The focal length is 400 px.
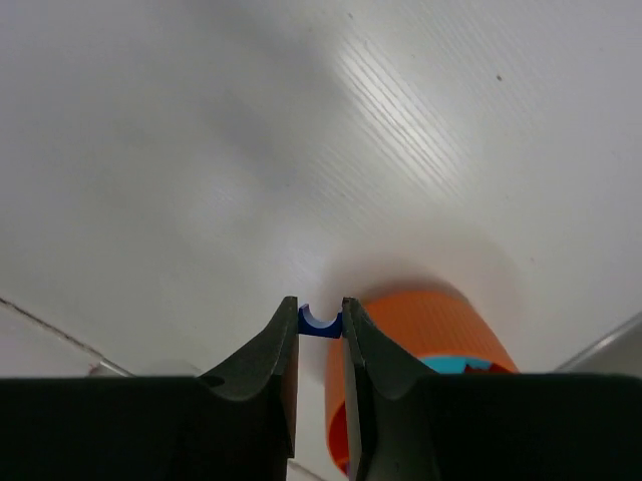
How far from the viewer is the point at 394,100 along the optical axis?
26.7 cm

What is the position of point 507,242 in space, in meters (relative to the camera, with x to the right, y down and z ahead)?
(0.144, -0.003, 0.318)

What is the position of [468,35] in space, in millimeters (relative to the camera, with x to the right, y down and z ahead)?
(90, -135, 250)

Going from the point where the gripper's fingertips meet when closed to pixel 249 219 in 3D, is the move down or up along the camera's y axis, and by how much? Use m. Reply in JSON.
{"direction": "up", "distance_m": 0.041}

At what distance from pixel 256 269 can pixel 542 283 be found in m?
0.243

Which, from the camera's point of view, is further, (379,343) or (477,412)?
(379,343)

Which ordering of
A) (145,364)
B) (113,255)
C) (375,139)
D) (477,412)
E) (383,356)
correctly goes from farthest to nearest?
1. (145,364)
2. (113,255)
3. (375,139)
4. (383,356)
5. (477,412)

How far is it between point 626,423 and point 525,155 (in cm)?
29.3

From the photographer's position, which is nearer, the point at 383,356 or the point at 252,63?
the point at 383,356

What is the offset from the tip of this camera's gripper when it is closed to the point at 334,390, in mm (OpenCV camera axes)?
(7, 81, 130)

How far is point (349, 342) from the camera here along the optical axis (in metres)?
0.101

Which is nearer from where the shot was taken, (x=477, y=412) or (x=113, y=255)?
(x=477, y=412)

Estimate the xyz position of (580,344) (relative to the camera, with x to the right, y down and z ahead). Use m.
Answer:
(0.238, 0.093, 0.369)

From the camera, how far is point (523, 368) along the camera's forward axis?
0.380m

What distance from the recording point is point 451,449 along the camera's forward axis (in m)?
0.031

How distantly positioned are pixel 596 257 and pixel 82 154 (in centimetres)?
40.6

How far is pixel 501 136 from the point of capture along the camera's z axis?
280 millimetres

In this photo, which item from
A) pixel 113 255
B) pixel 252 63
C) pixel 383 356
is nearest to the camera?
pixel 383 356

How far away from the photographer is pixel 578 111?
0.898 feet

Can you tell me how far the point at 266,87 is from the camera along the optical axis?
0.260 meters

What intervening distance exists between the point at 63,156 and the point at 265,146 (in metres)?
0.142

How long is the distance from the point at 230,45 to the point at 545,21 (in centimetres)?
20.1

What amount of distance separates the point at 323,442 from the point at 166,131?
339 mm

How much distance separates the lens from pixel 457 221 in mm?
308

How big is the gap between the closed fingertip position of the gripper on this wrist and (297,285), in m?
0.181

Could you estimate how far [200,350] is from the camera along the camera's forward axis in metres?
0.354

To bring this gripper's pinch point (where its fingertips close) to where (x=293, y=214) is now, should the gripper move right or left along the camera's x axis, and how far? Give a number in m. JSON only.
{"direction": "left", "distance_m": 0.024}
